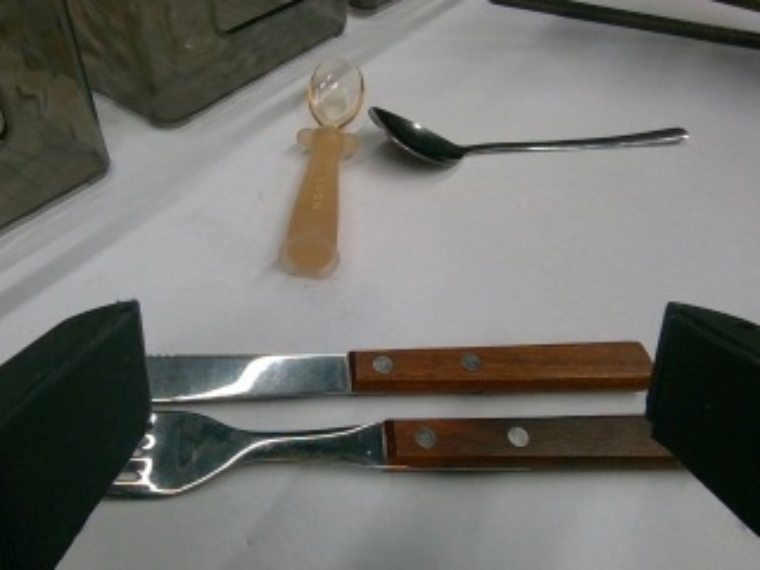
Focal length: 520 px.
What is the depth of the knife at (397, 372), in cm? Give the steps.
True size ≈ 1.3 cm
Opposite edges: (397, 350), (398, 393)
Apparent size = √((398 − 397)² + (393 − 350)²) = 43 px
Distance = focal length × true size ÷ apparent size = 520 × 1.3 ÷ 43 = 15.7 cm
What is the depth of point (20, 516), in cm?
5.9
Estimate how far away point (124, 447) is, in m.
0.080
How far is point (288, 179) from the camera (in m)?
0.221
